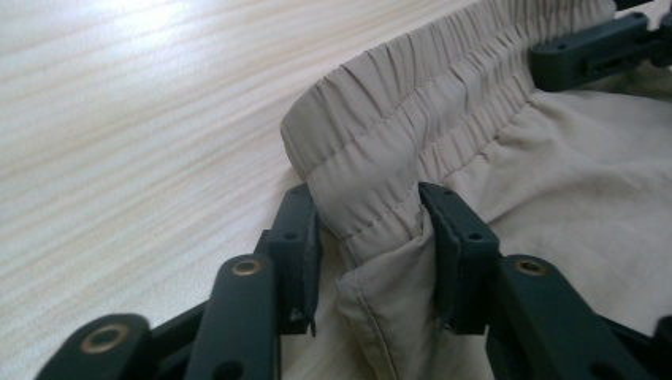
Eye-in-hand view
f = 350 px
| farther item, the waistband at (x=373, y=190) vs the point at (x=129, y=110) | The point at (x=129, y=110) |
| camera range to the point at (x=333, y=133) | 9.5 centimetres |
| the point at (x=474, y=295) depth estimate | 7.5 centimetres |
| z offset the point at (x=503, y=212) from the point at (x=15, y=263) | 3.3 centimetres |
| nearer of the point at (x=30, y=222) and the point at (x=303, y=67) | The point at (x=30, y=222) |
